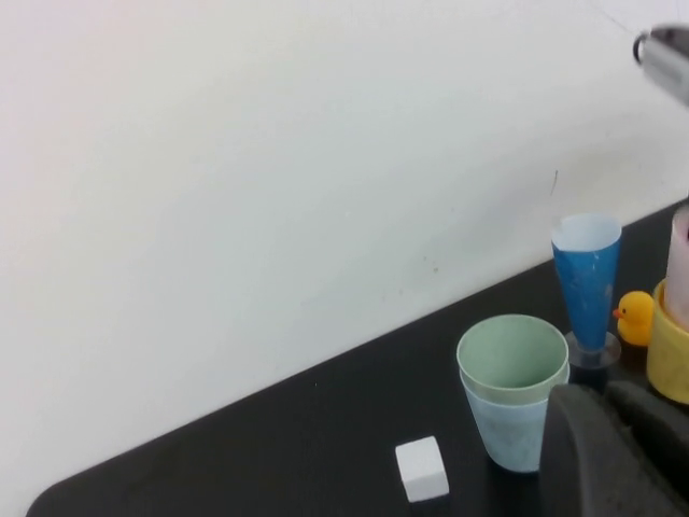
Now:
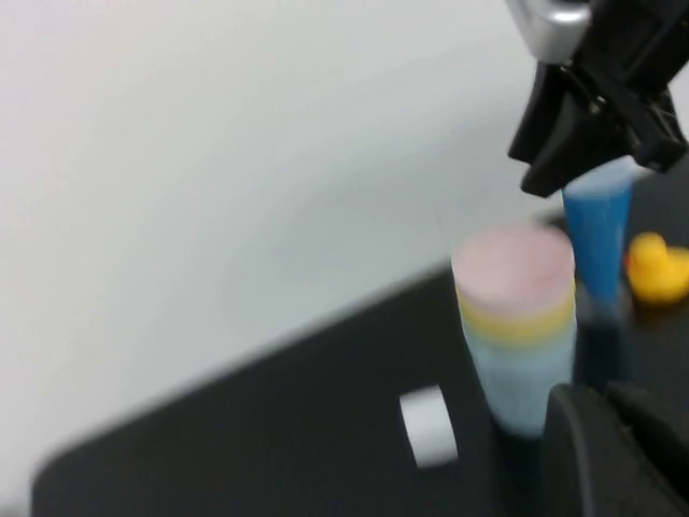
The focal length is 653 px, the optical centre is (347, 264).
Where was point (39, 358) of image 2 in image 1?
[38, 398]
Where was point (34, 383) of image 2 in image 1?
[33, 423]
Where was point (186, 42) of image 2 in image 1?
[192, 95]
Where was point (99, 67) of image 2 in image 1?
[107, 119]
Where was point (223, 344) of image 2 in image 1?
[220, 383]
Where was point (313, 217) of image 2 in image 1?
[311, 259]
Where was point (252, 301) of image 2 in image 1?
[250, 341]
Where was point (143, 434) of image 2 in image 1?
[140, 474]
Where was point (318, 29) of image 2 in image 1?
[318, 83]
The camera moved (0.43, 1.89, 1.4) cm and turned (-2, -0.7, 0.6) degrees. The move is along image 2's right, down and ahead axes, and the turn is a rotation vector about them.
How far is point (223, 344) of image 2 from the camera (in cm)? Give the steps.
In image 1: (220, 383)
Lens distortion: small
Corrected for the turn = (220, 383) rotated by (2, 0.7, -0.6) degrees = (230, 361)
Parallax in y = 361 - 344 = 17 px
Pixels from centre = 361 - 264 = 97 px
Depth = (focal length × move down - pixels from centre × move ahead) / parallax = (653 × 1.89 - 97 × 1.4) / 17 = (1234.17 - 135.8) / 17 = 1098.37 / 17 = 64.6 cm
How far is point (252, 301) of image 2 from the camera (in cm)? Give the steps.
In image 1: (250, 341)
Lens distortion: small
Corrected for the turn = (250, 341) rotated by (2, 0.7, -0.6) degrees = (259, 319)
Parallax in y = 319 - 301 = 18 px
Pixels from centre = 319 - 264 = 55 px
Depth = (focal length × move down - pixels from centre × move ahead) / parallax = (653 × 1.89 - 55 × 1.4) / 18 = (1234.17 - 77) / 18 = 1157.17 / 18 = 64.3 cm
